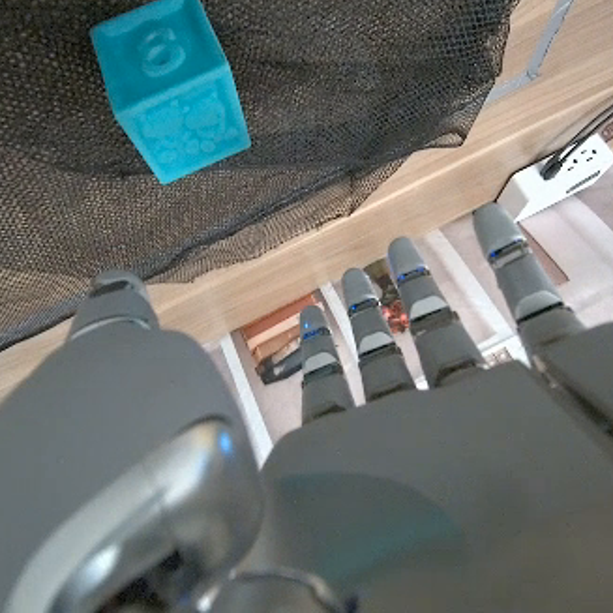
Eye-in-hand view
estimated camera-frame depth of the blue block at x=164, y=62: 20 centimeters
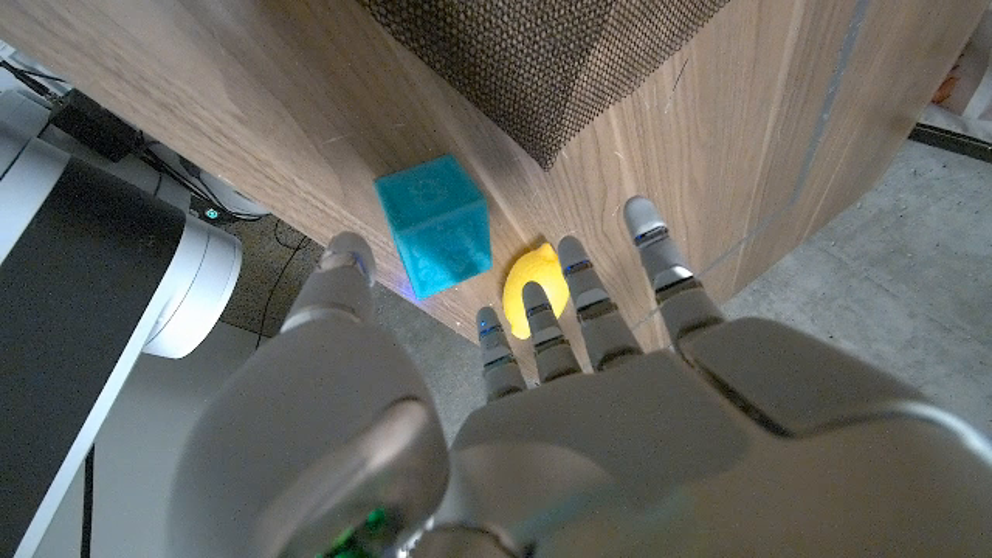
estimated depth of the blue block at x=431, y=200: 20 centimeters
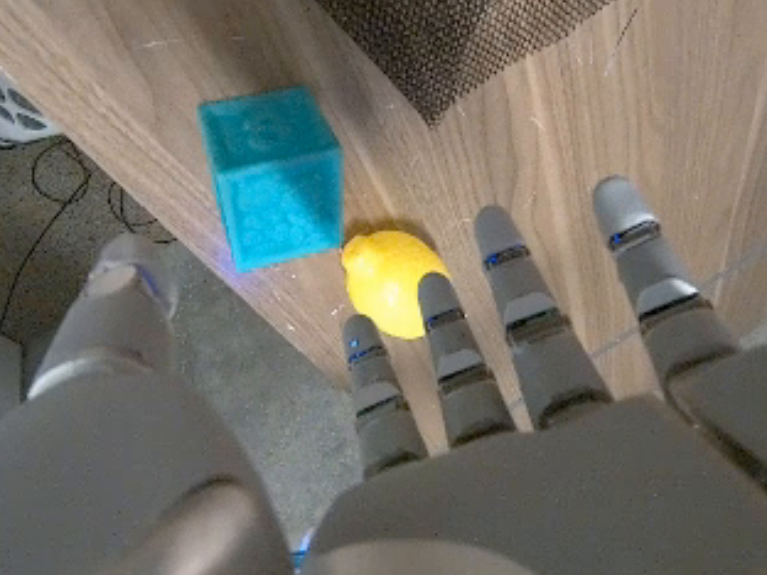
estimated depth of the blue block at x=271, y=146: 24 centimeters
